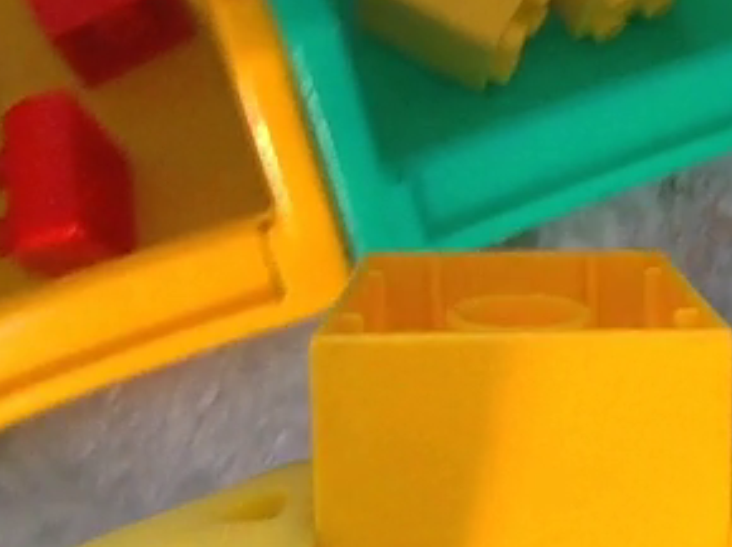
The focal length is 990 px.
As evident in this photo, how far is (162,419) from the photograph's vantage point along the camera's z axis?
254 mm

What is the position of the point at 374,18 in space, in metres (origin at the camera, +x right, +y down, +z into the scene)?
(0.002, -0.065, 0.250)

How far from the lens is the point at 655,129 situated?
0.223 metres

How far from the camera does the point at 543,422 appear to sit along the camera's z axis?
0.070m

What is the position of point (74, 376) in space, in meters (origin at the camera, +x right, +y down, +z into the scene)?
(-0.060, 0.021, 0.222)

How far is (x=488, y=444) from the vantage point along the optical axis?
71 millimetres

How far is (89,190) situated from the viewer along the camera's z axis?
0.222m

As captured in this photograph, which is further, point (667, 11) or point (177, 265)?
point (667, 11)

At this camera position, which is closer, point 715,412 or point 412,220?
point 715,412

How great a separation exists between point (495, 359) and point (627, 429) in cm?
1.1

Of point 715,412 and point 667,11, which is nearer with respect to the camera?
point 715,412

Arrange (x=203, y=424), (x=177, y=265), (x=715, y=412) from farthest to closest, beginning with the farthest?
(x=203, y=424) > (x=177, y=265) > (x=715, y=412)

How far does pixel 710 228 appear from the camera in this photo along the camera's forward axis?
0.256 meters

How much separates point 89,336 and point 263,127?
0.061m

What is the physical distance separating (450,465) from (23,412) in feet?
0.577

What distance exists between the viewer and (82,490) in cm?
25.2

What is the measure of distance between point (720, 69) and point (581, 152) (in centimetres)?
3.8

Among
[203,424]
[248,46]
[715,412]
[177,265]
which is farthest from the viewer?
[203,424]

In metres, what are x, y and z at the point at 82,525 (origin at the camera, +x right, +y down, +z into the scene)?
(-0.065, 0.058, 0.251)

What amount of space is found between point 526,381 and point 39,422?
0.680 feet

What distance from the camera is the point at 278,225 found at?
0.211 metres

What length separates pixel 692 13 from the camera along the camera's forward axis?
9.92 inches
